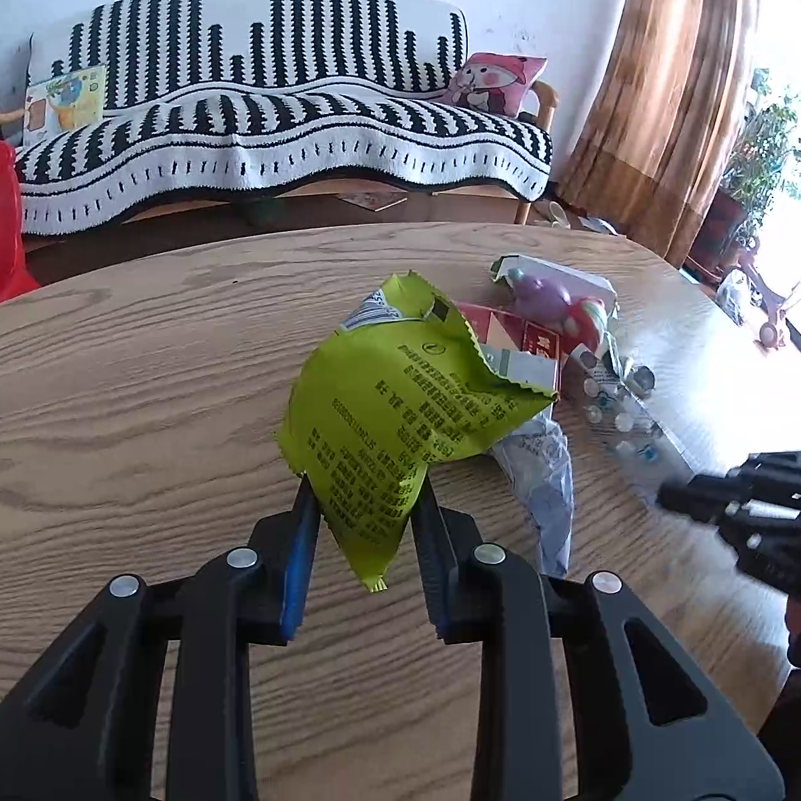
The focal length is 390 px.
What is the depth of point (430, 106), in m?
0.828
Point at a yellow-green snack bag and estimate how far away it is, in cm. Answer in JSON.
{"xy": [399, 390], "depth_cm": 10.2}
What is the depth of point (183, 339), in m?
0.230
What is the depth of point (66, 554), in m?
0.132
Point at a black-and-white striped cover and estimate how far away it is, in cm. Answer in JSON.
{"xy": [225, 103], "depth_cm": 68.0}
